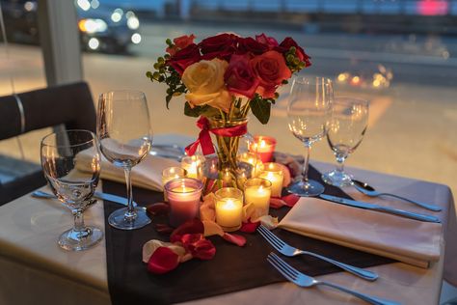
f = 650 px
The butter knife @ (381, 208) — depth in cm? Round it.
105
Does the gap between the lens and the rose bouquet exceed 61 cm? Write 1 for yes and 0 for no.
1
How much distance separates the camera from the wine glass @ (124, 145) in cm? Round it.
100
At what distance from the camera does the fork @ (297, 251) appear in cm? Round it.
93
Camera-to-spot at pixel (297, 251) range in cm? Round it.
93
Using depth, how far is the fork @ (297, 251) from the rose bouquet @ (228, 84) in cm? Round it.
26
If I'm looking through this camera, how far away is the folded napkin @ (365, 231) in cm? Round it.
97
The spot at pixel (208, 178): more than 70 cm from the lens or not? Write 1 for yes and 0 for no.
1
